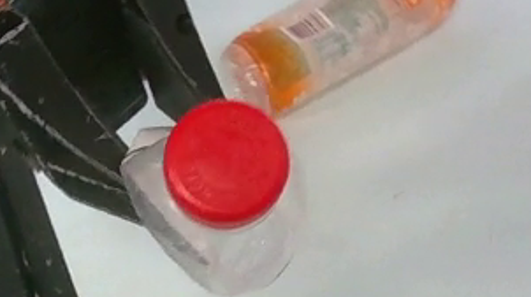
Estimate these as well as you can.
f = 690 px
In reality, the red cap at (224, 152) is 3.1 centimeters wide.
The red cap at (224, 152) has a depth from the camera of 16.8 centimeters.
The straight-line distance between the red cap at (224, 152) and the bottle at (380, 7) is 38.0 centimeters.
